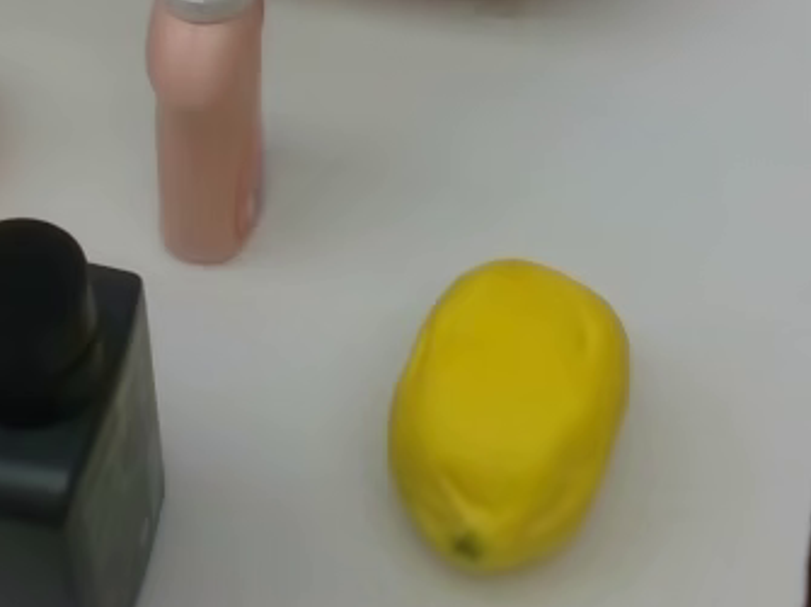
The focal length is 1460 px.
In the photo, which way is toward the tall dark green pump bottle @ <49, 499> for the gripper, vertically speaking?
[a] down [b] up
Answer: [a]
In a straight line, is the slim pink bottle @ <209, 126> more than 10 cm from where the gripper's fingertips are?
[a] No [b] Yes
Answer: [b]
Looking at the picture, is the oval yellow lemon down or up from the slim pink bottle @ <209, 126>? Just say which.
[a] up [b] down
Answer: [b]
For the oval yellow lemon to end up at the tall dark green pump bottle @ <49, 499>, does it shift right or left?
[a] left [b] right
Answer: [a]
